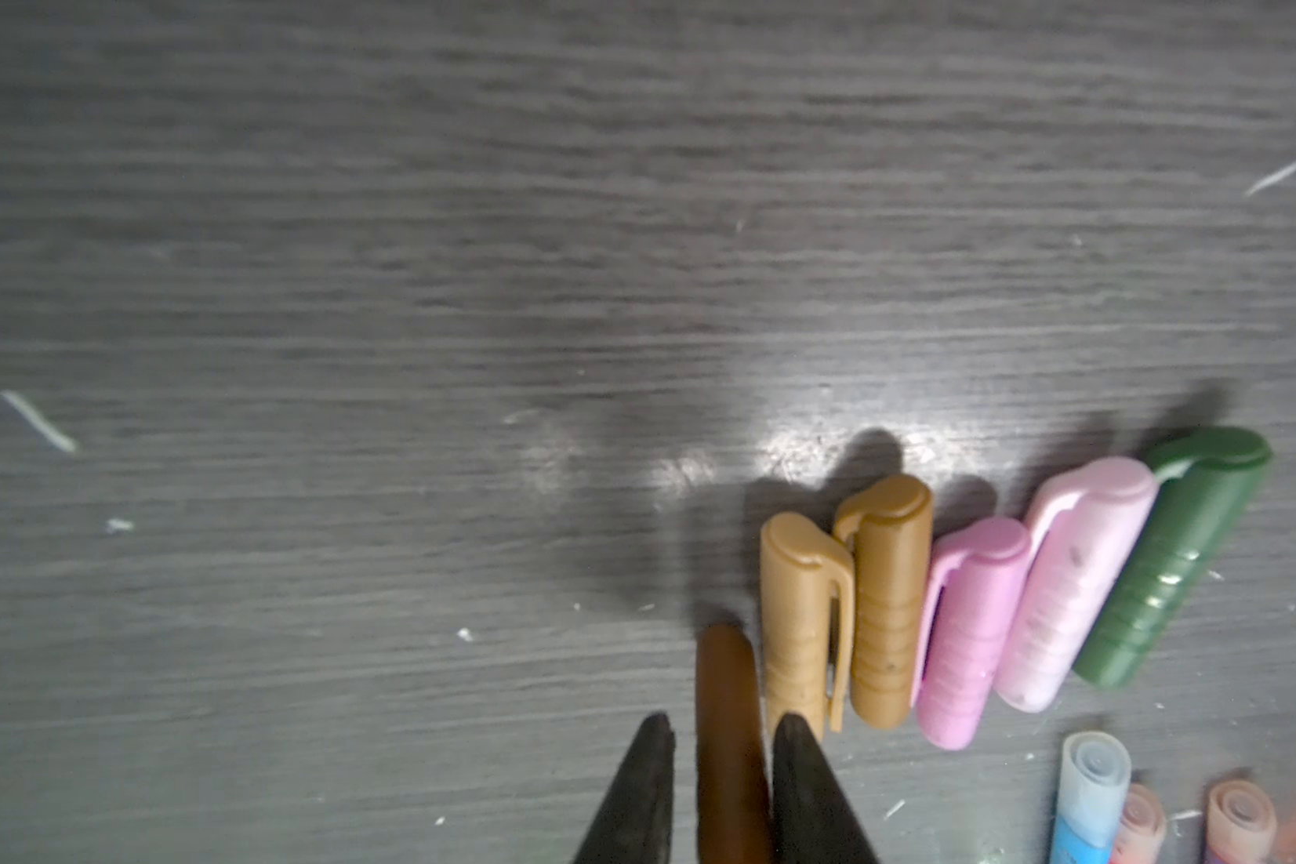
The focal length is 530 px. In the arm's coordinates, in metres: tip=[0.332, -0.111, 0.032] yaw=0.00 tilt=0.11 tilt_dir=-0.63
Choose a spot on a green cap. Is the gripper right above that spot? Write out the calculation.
Green cap: at (1210, 465)
Going straight down, the gripper lands at: (715, 753)
Error right in the picture ≈ 0.085 m
Error up in the picture ≈ 0.044 m
Picture right, in the arm's axes = (cos(yaw), sin(yaw)) = (cos(0.00), sin(0.00)) = (1.000, 0.000)
Picture up, in the arm's axes = (-sin(yaw), cos(yaw)) = (0.000, 1.000)
Move = error right × picture right + error up × picture up = 0.085 × (1.000, 0.000) + 0.044 × (0.000, 1.000) = (0.085, 0.044) m
New position = tip + move = (0.332, -0.111) + (0.085, 0.044) = (0.417, -0.067) m
Distance to move = √(0.085² + 0.044²) = 0.096 m
Lined up (within 0.02 m)? 0.096 ≥ 0.02, so no
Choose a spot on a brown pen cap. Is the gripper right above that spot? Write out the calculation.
Brown pen cap: at (881, 527)
Going straight down, the gripper lands at: (715, 753)
Error right in the picture ≈ 0.029 m
Error up in the picture ≈ 0.037 m
Picture right, in the arm's axes = (cos(yaw), sin(yaw)) = (cos(0.00), sin(0.00)) = (1.000, 0.000)
Picture up, in the arm's axes = (-sin(yaw), cos(yaw)) = (0.000, 1.000)
Move = error right × picture right + error up × picture up = 0.029 × (1.000, 0.000) + 0.037 × (0.000, 1.000) = (0.029, 0.037) m
New position = tip + move = (0.332, -0.111) + (0.029, 0.037) = (0.361, -0.074) m
Distance to move = √(0.029² + 0.037²) = 0.047 m
Lined up (within 0.02 m)? 0.047 ≥ 0.02, so no
